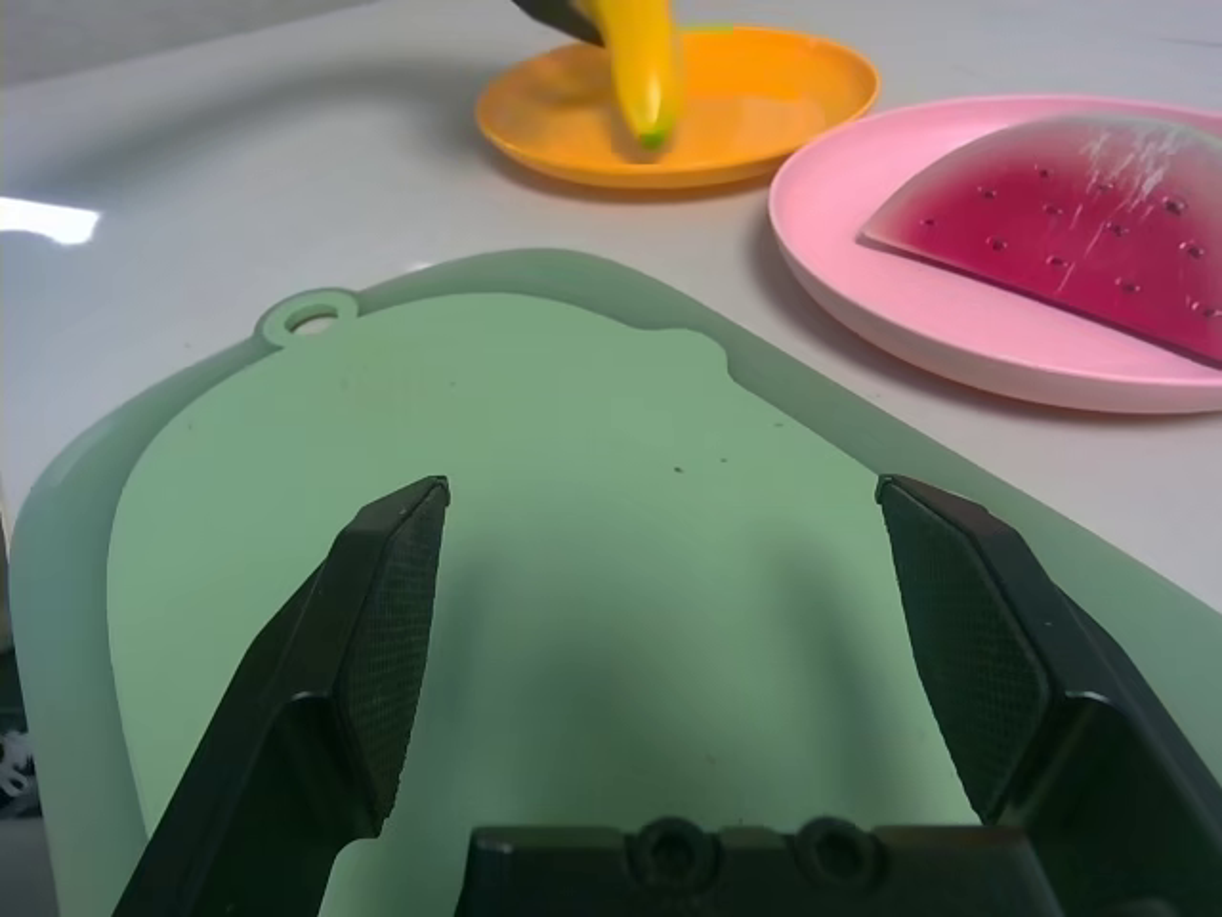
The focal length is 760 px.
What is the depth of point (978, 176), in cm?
26.4
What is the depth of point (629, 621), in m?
0.18
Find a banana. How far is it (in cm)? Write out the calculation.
Location: (638, 65)
Edges: (611, 80), (679, 56)
Size in pixels = √((679 − 611)² + (80 − 56)²) = 72 px
True size ≈ 3.2 cm
Depth = focal length × true size / size in pixels = 760 × 3.2 / 72 = 33.8 cm
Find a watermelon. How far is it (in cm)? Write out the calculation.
Location: (1072, 201)
Edges: (1040, 301), (1107, 116)
Size in pixels = √((1107 − 1040)² + (301 − 116)²) = 197 px
True size ≈ 6.6 cm
Depth = focal length × true size / size in pixels = 760 × 6.6 / 197 = 25.5 cm
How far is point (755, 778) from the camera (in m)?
0.15
